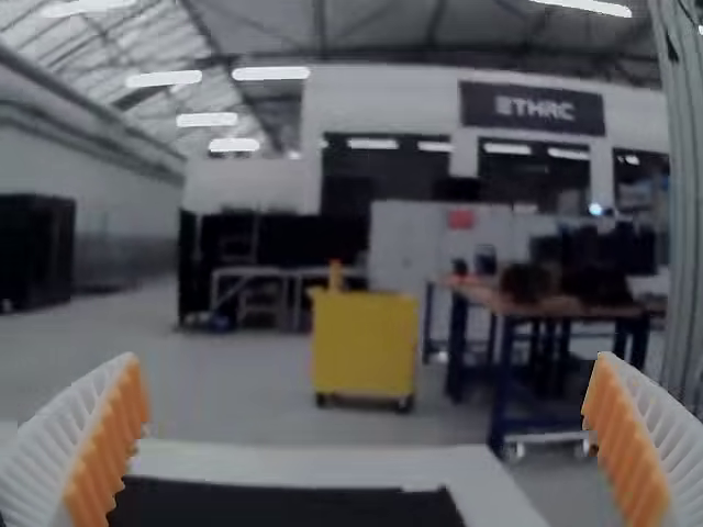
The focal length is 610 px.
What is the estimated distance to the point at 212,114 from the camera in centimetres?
685.5

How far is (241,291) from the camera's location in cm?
636.5

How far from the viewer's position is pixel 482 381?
203.14 inches

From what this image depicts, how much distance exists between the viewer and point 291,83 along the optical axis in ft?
21.655

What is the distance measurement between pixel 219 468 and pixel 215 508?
213 millimetres

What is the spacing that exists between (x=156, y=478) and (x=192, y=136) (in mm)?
6518

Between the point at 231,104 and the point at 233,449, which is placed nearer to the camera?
the point at 233,449

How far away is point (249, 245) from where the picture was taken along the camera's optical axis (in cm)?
630.0

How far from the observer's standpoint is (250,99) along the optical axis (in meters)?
6.732

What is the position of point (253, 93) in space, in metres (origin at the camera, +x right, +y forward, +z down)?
(-1.239, 6.711, -2.138)

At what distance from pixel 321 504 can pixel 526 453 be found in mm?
2804

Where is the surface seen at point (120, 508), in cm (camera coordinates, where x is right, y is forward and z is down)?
(-37.9, 82.3, 36.9)

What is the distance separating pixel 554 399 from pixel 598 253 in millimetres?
1333

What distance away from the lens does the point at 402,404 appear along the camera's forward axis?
14.618 feet

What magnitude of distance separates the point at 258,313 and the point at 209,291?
0.639 m

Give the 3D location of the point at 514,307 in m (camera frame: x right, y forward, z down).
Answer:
(0.826, 3.144, 0.167)

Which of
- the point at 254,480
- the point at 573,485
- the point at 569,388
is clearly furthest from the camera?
the point at 569,388

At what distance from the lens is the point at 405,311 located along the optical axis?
14.161ft

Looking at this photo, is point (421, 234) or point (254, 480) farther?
point (421, 234)

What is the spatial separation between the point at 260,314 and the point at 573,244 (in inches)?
147.99

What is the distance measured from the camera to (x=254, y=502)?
915 mm

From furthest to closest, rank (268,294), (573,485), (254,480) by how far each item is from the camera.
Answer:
(268,294), (573,485), (254,480)

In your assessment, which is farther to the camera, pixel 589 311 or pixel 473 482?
pixel 589 311
